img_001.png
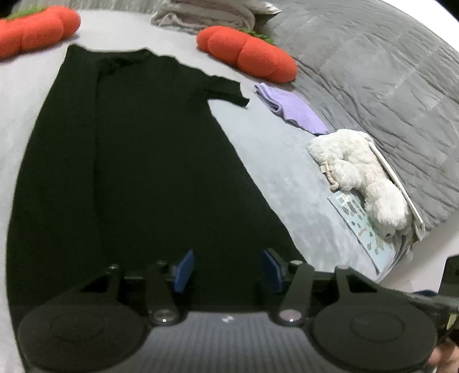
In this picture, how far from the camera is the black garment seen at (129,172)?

Seen from the camera, the black garment seen at (129,172) lies at a depth of 20.1 cm.

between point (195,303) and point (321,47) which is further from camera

In this photo, of point (195,303) and point (321,47), the more distant one is point (321,47).

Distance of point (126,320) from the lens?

Along the camera's viewing axis, point (126,320) is 5.5 cm out.

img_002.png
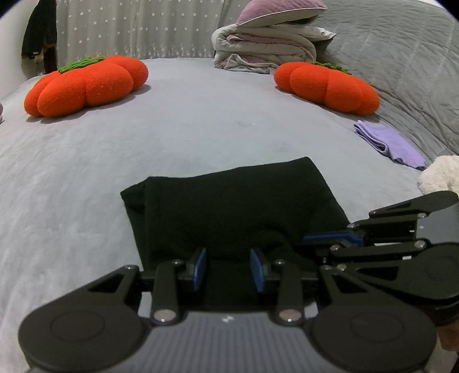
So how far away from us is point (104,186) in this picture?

From the look of it, point (104,186) is 21.6 cm from the camera.

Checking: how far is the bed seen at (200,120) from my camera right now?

The bed seen at (200,120) sits 36.8 cm from the camera.

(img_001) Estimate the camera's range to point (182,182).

Seen from the camera, point (182,182) lies at a depth of 22.5 cm.

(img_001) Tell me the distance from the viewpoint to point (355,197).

The camera sees point (355,197) at a depth of 39.0 cm.

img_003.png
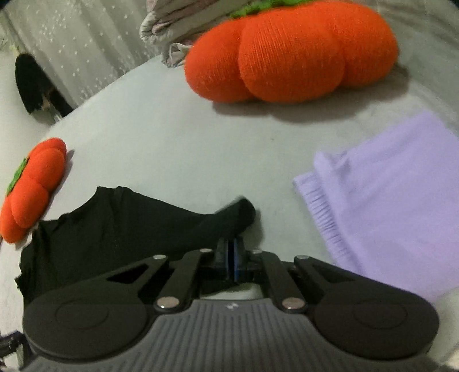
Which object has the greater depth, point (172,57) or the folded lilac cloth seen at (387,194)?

Of point (172,57) and the folded lilac cloth seen at (387,194), the more remote from the camera is point (172,57).

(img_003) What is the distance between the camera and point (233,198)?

The distance between the lens and point (233,198) is 22.1 cm.

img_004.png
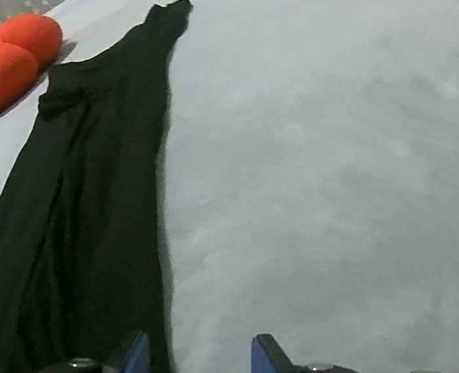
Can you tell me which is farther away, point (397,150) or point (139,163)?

Of point (397,150) and point (139,163), the camera is farther from point (139,163).

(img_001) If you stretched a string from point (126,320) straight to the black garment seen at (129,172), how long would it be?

In the real scene, point (126,320) and the black garment seen at (129,172) are separated by 17.4 cm, point to point.

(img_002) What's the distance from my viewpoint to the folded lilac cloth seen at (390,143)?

Along the camera's viewing axis, the folded lilac cloth seen at (390,143) is 39.7 cm out.

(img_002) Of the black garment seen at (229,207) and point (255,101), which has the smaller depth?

Of the black garment seen at (229,207) and point (255,101), the shallower in depth is the black garment seen at (229,207).

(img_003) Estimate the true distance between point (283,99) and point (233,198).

Point (283,99) and point (233,198) sit about 15.0 cm from each other.

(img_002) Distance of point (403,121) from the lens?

Point (403,121) has a depth from the camera of 50.7 cm.

